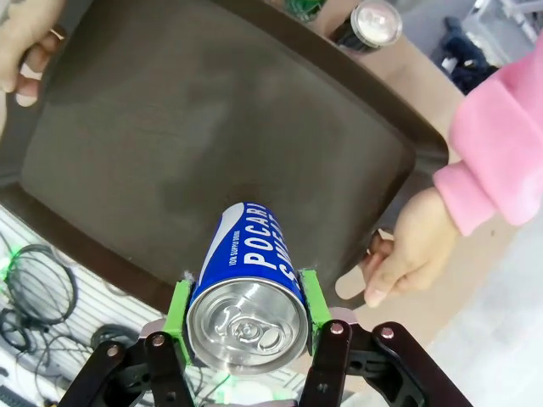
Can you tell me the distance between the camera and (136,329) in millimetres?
683

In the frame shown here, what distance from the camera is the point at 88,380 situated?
74 millimetres

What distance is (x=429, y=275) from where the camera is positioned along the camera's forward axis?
0.26m

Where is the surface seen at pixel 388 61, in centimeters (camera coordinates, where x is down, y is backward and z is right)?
(-22.2, -40.4, 17.4)

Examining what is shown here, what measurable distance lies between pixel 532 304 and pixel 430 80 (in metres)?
1.46

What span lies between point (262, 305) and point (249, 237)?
4.6 centimetres

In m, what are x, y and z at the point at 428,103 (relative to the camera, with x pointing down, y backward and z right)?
(-0.169, -0.426, 0.246)

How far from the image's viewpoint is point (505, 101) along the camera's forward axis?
0.18m

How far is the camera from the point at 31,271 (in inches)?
24.05

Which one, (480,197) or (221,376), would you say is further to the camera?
(221,376)

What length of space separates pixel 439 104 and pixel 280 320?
46.1 centimetres

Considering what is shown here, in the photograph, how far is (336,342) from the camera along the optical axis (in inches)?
3.62

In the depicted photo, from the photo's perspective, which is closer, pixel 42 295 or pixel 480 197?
pixel 480 197

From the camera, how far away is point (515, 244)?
143.5 centimetres

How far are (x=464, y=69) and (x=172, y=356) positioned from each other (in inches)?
58.24

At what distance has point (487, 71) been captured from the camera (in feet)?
3.55

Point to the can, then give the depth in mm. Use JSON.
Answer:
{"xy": [247, 281], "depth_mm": 112}

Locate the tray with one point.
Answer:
(196, 136)

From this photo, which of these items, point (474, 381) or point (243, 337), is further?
point (474, 381)
